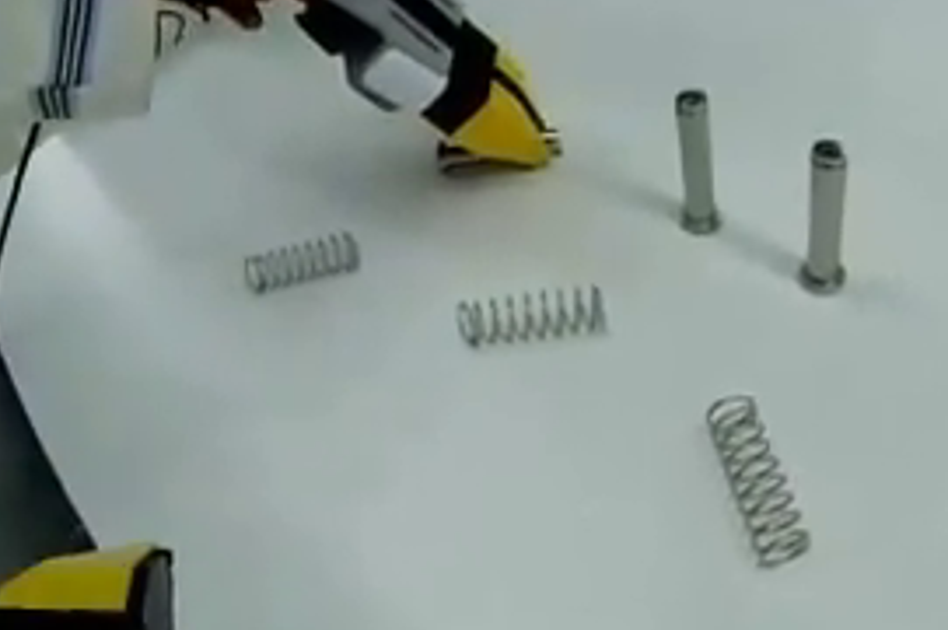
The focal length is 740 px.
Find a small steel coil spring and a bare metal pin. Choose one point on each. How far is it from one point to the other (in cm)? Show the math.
Small steel coil spring: pixel (540, 316), depth ~ 27.4 cm
Bare metal pin: pixel (820, 274), depth ~ 25.6 cm
Difference across the image ~ 10.2 cm
Depth difference = 27.4 - 25.6 = 1.8 cm
Total distance = sqrt(difference across the image**2 + depth difference**2) = sqrt(10.2**2 + 1.8**2) = 10.4 cm
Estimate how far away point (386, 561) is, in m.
0.210
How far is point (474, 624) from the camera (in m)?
0.191
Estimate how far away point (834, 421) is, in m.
0.219
